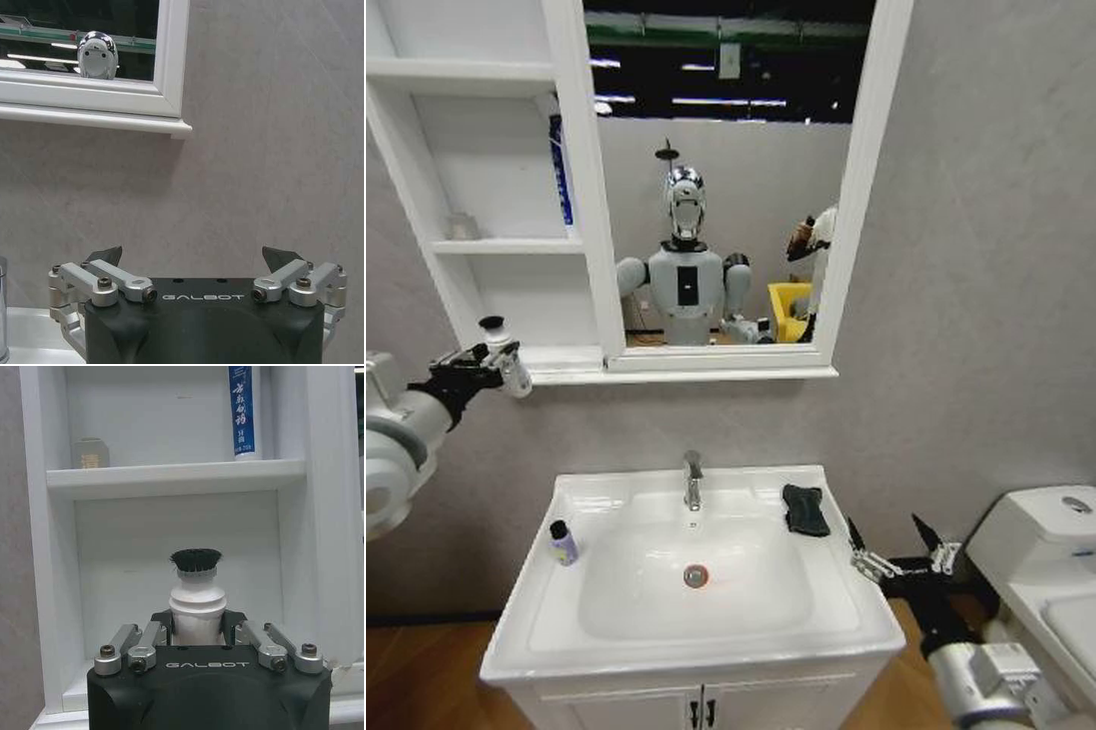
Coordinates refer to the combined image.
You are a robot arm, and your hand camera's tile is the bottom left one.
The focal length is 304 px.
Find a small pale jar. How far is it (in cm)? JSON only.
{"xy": [89, 453], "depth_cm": 32.0}
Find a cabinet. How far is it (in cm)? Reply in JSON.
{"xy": [166, 477], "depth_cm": 29.3}
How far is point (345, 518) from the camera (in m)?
0.277
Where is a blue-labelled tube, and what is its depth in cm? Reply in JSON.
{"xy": [241, 408], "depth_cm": 35.0}
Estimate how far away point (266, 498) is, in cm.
38.9
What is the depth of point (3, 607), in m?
0.352
